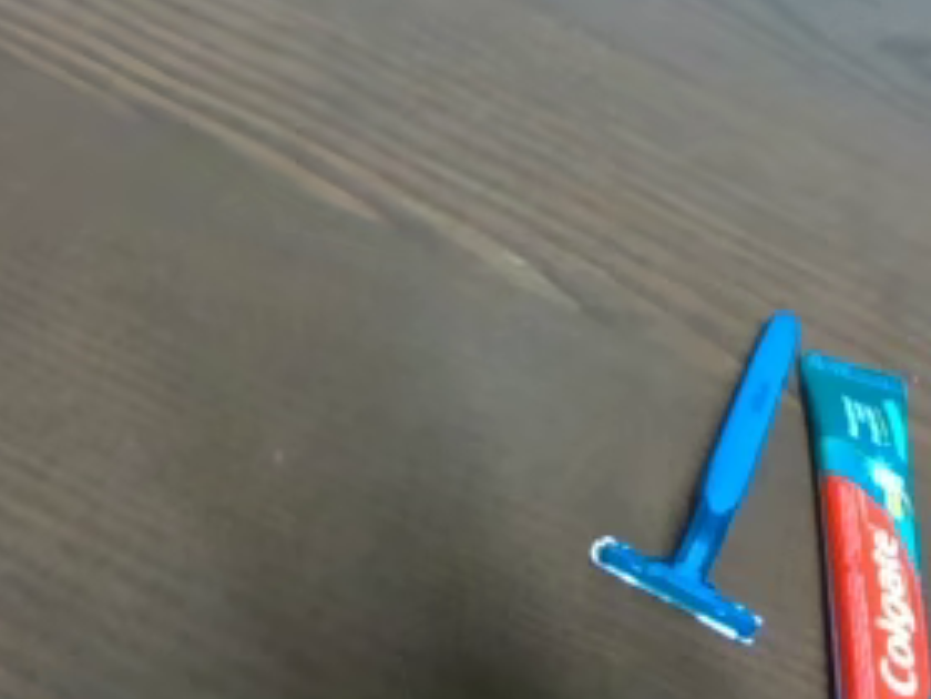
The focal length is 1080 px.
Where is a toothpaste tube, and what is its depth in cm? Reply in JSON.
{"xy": [856, 397], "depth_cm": 31.9}
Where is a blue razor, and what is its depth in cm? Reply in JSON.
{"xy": [669, 580], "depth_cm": 26.1}
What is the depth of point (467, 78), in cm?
36.8
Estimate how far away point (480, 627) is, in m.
0.243
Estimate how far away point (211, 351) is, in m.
0.265
